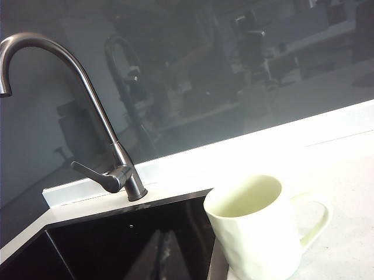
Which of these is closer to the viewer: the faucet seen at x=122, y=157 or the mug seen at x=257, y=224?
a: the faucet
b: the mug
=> b: the mug
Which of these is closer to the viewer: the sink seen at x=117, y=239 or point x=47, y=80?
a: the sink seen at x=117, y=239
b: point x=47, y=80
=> a: the sink seen at x=117, y=239
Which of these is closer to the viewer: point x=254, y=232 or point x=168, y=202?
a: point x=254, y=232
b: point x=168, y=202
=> a: point x=254, y=232
